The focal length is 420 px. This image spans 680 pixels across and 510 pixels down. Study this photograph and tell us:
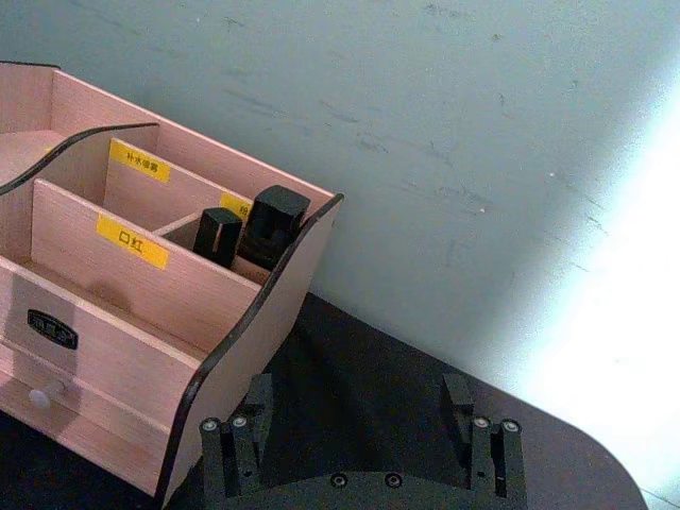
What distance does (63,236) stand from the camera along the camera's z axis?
0.262 m

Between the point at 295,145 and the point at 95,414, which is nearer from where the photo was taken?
the point at 95,414

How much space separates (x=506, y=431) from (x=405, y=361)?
26.7 cm

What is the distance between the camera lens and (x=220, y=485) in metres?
0.117

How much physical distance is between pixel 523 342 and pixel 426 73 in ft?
0.877

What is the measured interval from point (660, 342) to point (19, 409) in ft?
1.594

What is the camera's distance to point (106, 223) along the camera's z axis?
0.816 feet

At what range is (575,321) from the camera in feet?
1.265

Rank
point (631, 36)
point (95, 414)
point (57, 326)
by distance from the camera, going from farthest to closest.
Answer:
point (631, 36)
point (95, 414)
point (57, 326)

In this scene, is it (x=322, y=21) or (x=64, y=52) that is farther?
(x=64, y=52)

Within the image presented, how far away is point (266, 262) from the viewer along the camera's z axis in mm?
254

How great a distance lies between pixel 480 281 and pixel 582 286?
0.087 metres

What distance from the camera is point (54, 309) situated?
0.672ft

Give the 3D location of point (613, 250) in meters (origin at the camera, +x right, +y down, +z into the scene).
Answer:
(0.236, -0.004, 0.355)

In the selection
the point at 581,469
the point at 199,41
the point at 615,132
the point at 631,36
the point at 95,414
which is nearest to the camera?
the point at 95,414

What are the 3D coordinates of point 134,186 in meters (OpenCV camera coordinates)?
(-0.149, -0.051, 0.306)

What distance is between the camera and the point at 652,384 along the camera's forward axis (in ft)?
1.260

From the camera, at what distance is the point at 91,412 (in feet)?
0.768

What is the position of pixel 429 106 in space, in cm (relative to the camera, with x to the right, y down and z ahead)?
(8.0, -12.8, 35.9)

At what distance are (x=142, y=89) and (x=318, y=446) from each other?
38.8 centimetres

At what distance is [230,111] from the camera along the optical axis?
0.413 m

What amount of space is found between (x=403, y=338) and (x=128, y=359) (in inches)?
11.78

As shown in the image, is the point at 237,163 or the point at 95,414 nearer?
the point at 95,414
